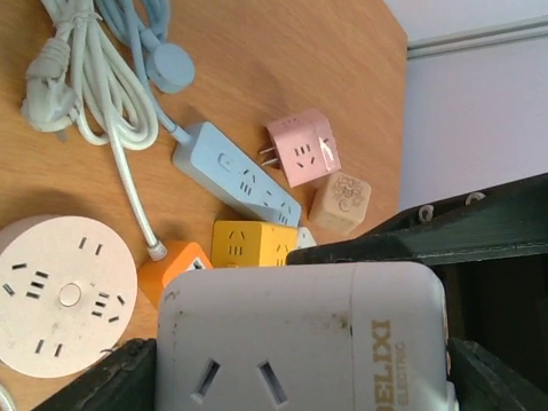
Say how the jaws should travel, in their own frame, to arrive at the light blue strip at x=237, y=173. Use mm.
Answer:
left: 64 millimeters, then down: 83 millimeters, then forward: 318 millimeters
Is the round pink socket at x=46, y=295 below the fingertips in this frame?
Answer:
no
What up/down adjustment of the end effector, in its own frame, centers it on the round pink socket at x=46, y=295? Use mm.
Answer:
down: 94 millimeters
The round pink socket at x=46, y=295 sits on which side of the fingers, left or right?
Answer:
left
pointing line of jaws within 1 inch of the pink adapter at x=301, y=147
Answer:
no
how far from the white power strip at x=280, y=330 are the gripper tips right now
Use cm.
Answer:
approx. 1.9 centimeters
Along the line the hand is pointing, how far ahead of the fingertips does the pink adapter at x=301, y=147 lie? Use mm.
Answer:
approx. 366 millimeters
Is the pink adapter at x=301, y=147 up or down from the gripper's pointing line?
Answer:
down
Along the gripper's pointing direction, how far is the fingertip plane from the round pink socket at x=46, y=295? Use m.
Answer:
approx. 0.144 meters
